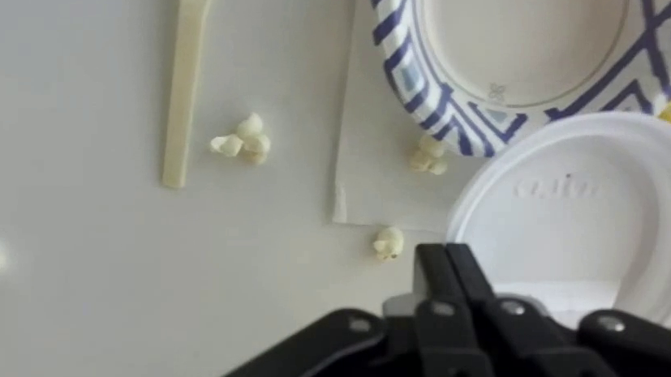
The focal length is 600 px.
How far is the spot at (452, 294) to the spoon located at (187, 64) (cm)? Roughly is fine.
Around 20 cm, point to point.

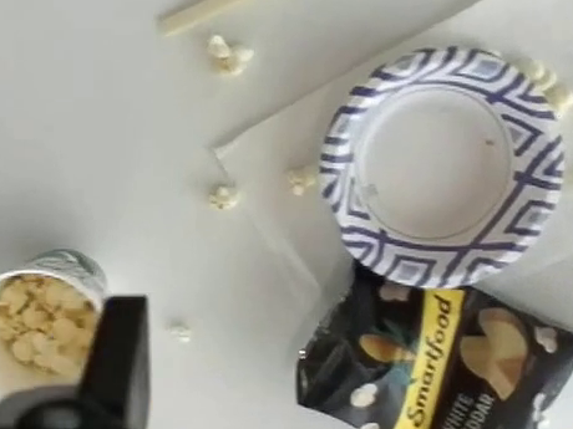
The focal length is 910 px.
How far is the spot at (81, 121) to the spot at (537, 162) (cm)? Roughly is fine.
Around 29 cm, point to point.

